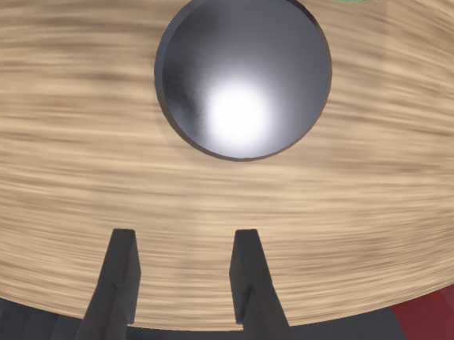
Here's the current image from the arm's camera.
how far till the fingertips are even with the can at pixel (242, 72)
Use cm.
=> Approx. 6.1 cm.
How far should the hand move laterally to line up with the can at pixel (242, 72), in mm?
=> Right by 25 mm.
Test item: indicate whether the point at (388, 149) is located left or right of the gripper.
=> Right.
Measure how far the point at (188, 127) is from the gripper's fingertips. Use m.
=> Approx. 0.063 m.
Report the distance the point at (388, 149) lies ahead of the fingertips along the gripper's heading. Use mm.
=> Approx. 95 mm.
